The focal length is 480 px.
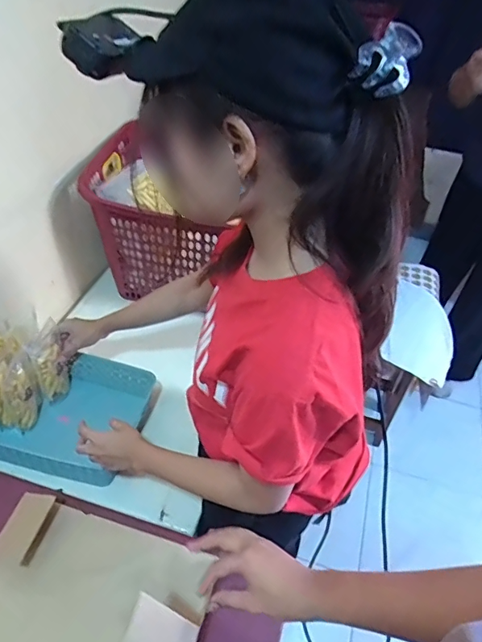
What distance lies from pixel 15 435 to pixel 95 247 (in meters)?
0.472

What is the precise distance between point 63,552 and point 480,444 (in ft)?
5.422

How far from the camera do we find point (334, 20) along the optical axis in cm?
36.7

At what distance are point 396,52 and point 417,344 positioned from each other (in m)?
1.484

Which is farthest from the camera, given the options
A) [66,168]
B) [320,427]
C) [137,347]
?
[137,347]

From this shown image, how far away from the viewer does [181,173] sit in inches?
17.64

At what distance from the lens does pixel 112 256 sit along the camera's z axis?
3.601ft

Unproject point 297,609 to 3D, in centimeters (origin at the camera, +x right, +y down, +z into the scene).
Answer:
(5.9, 30.0, 49.2)

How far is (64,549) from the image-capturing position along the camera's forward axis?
0.654 meters

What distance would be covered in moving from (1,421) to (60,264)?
1.211 ft

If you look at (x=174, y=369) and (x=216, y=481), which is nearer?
(x=216, y=481)

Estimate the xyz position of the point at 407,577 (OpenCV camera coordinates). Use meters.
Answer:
(0.172, 0.265, 0.486)

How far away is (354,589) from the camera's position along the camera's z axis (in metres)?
0.491

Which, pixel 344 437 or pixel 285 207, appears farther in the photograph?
pixel 344 437

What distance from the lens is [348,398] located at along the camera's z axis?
0.472 metres

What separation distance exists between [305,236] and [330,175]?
0.063 meters

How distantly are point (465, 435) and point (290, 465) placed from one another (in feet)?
5.295

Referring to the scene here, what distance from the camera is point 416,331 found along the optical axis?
1.678m

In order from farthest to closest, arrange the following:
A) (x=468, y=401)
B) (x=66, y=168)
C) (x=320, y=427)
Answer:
(x=468, y=401)
(x=66, y=168)
(x=320, y=427)

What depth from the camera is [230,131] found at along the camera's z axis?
1.316 ft

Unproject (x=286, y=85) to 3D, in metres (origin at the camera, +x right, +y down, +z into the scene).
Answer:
(0.037, -0.190, 0.389)

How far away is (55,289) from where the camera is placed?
107.9 centimetres
